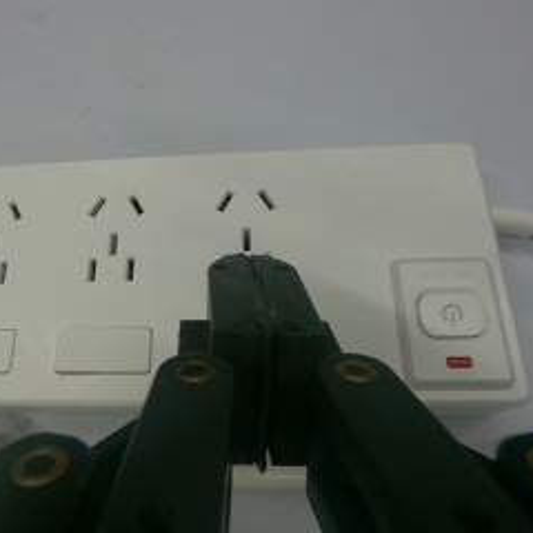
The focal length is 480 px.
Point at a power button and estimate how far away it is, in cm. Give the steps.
Pixel: (449, 307)
Endpoints: (418, 313), (483, 313)
Size in pixels = 483 - 418 = 65 px
True size ≈ 1.8 cm
Depth = focal length * true size / size in pixels = 480 * 1.8 / 65 = 13.3 cm
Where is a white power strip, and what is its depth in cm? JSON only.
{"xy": [32, 283], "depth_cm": 16.0}
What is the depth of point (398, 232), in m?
0.15
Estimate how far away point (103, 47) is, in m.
0.23
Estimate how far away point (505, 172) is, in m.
0.18
